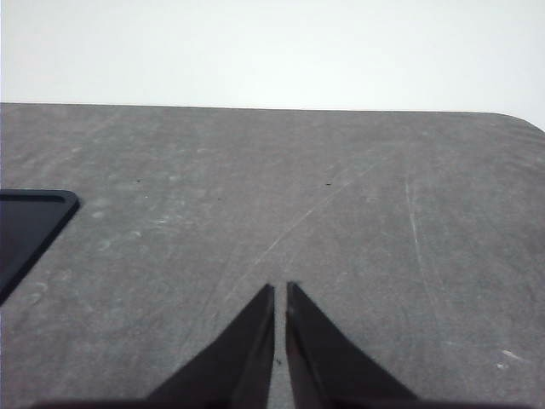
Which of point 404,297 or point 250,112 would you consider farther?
point 250,112

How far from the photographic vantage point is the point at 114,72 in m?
0.681

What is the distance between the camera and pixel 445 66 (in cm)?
68.1

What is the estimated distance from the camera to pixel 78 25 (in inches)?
25.25

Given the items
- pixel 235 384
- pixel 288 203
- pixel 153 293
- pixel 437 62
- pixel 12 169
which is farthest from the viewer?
pixel 437 62

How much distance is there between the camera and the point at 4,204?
0.400m

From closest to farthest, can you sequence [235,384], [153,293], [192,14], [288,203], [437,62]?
[235,384]
[153,293]
[288,203]
[192,14]
[437,62]

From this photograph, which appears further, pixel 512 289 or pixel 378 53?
pixel 378 53

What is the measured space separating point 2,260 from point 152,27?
46.7cm

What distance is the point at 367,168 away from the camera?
0.508 metres

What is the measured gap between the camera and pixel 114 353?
25.5 cm

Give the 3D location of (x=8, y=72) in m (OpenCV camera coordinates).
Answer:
(-0.480, -0.231, 0.679)

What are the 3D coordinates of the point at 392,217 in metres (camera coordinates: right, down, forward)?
(0.118, 0.015, 0.405)

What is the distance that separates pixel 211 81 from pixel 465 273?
533 millimetres

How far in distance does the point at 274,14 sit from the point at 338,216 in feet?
1.324

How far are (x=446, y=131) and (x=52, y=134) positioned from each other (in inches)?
24.23

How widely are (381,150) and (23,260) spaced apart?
0.450 m

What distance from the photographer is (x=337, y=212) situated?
411 mm

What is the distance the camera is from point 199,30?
647 mm

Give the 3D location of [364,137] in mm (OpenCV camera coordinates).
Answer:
(132, -103, 604)

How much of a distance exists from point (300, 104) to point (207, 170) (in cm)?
29.7

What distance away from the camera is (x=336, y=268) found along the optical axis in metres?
0.333

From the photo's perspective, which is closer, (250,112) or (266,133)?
(266,133)
